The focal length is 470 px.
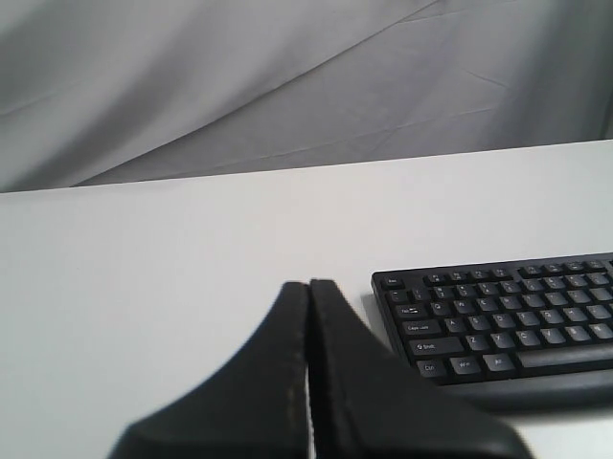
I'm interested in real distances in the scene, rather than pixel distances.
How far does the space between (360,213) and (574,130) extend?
29.69 inches

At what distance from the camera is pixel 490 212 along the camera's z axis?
536 mm

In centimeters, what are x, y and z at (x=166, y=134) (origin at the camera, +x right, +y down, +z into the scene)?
(-26.5, -14.2, 90.6)

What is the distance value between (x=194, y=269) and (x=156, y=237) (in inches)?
3.17

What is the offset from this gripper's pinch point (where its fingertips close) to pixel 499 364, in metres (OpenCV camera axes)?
(0.131, 0.075, 0.206)

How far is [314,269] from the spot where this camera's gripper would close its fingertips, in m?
0.34

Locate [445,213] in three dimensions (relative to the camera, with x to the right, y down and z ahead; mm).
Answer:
(161, 6, 540)

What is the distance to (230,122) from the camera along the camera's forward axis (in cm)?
93.2

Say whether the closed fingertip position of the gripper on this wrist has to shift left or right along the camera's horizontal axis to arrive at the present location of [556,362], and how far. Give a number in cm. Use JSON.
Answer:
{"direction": "right", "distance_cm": 17.0}

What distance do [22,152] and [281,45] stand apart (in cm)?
48.9

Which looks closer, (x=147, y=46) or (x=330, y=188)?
(x=330, y=188)

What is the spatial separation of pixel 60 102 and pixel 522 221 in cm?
73.7

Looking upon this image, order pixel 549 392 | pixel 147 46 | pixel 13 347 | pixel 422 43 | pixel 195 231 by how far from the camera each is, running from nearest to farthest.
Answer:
pixel 549 392
pixel 13 347
pixel 195 231
pixel 147 46
pixel 422 43

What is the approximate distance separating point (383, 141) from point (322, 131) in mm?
143

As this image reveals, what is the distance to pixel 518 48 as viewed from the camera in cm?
96.2

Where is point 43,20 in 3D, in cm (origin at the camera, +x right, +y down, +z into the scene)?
(-40.1, -28.9, 73.1)

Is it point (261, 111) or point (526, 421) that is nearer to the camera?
point (526, 421)

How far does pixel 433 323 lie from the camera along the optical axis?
0.35 metres

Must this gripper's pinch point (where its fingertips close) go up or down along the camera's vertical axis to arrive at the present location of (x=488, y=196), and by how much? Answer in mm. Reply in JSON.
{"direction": "up", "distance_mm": 46}

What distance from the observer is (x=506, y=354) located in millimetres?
332

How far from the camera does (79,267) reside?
479 mm

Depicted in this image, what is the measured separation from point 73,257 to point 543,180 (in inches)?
21.89

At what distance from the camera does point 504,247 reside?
0.48 m

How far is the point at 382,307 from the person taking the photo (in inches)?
14.67

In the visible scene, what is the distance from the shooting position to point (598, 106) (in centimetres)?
101.8

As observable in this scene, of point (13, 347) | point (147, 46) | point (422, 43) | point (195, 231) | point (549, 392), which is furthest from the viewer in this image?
point (422, 43)
